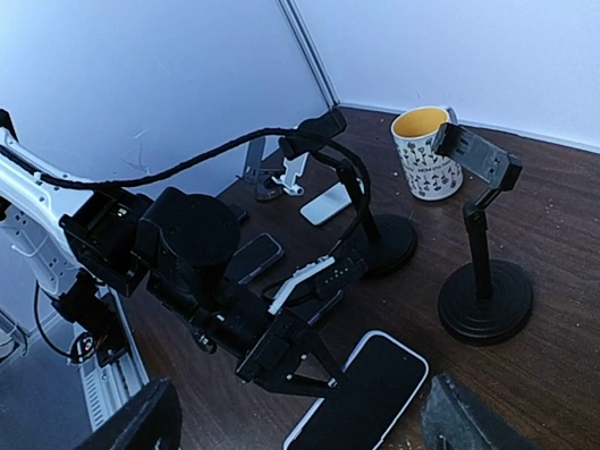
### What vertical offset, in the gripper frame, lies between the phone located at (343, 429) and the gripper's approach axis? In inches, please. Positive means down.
+9.9

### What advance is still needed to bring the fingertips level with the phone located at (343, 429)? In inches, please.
5.6

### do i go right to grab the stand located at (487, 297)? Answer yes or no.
yes

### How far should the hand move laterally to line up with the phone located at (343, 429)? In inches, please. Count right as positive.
+1.8

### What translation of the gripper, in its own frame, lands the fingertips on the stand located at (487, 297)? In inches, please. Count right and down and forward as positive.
(+8.2, +6.6, +9.3)

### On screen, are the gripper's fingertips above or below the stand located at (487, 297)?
below

